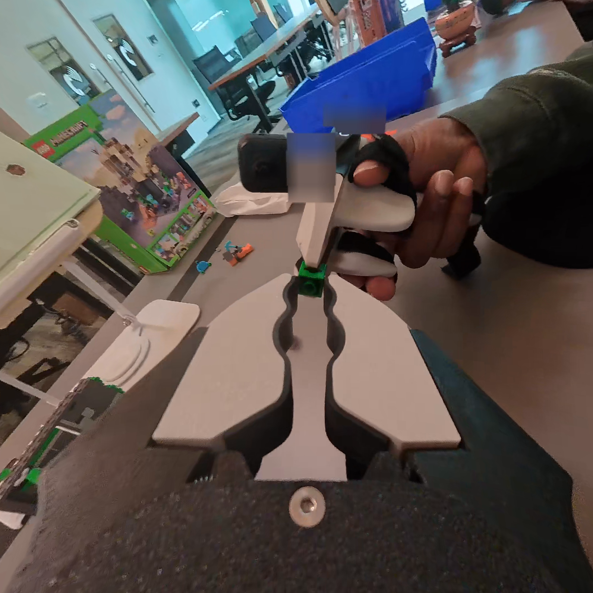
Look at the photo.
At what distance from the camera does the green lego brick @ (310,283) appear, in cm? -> 14.2
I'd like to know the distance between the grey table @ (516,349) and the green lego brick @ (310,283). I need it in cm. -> 16.7
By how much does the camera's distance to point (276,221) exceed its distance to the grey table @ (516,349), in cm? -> 31.8
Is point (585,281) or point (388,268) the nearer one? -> point (388,268)
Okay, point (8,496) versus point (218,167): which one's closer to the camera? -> point (8,496)
